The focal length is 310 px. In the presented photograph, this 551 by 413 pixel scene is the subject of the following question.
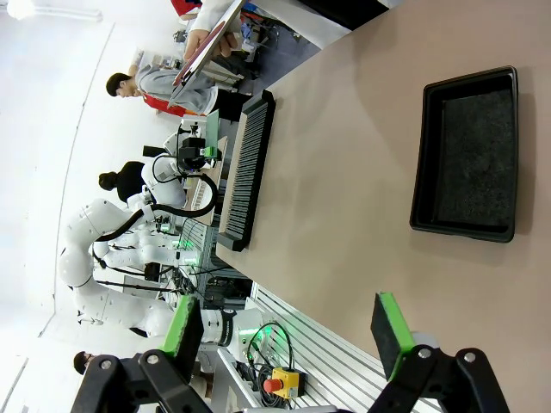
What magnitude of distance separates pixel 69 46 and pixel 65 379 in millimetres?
4905

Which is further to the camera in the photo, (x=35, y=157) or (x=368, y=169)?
(x=35, y=157)

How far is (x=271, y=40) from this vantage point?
375.9cm

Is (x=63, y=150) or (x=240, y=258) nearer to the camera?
(x=240, y=258)

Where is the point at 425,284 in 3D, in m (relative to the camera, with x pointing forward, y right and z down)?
(0.345, 0.184, 0.088)

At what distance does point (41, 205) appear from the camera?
3912 mm

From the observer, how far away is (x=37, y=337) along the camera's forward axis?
330.2cm

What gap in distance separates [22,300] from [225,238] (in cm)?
525.0

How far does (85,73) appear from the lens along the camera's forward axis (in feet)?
12.887

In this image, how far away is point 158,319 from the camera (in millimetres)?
856

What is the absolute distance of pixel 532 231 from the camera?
0.759 feet

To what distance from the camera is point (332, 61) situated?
0.628 m

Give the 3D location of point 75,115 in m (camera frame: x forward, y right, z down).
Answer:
(3.991, -3.192, -1.538)

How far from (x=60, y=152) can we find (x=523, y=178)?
5.300 metres

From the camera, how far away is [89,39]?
380.8 centimetres

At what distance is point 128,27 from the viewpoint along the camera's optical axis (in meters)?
4.081

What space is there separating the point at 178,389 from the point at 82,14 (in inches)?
222.80

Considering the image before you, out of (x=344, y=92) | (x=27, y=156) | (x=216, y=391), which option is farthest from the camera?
(x=27, y=156)

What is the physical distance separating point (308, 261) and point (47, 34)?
557.6 centimetres

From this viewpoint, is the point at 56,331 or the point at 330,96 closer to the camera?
the point at 330,96

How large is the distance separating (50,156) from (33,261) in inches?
69.20

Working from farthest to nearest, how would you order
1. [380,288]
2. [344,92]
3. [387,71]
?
1. [344,92]
2. [387,71]
3. [380,288]

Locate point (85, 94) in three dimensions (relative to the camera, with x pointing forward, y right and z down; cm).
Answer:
(400.8, -305.0, -189.1)
